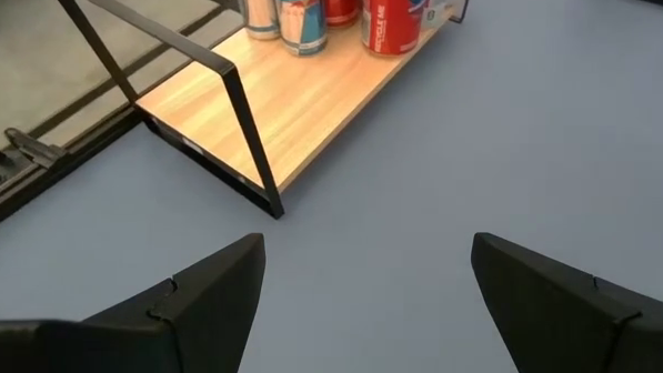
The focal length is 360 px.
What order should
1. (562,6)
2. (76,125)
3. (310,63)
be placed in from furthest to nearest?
(76,125) > (562,6) > (310,63)

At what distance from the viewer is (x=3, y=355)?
3.6 cm

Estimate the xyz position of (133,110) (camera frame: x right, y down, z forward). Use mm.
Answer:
(-221, -85, 400)

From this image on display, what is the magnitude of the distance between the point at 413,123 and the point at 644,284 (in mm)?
255

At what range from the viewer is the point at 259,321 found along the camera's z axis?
289 mm

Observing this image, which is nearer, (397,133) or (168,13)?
(397,133)

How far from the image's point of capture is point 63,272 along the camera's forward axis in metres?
0.317

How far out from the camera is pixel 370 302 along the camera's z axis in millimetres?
296

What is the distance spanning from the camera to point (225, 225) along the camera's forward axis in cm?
33.8

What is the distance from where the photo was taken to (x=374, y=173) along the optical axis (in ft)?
1.203

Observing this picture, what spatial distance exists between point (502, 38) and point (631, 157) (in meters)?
0.222

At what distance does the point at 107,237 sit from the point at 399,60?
346mm

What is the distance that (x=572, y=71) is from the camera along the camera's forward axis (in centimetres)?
45.0

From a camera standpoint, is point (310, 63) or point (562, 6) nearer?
point (310, 63)

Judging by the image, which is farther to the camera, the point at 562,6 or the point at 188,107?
the point at 562,6

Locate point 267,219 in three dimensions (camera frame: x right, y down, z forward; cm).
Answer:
(-6.1, 3.1, 34.1)

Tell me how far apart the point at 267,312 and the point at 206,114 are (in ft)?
0.645

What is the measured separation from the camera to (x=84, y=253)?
32.6 cm

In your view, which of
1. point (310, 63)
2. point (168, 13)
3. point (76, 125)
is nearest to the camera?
point (310, 63)

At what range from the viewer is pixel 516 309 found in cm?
8.4

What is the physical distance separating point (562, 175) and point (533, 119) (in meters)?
0.078

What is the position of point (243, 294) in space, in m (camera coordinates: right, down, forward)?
(-0.021, 0.027, 0.088)
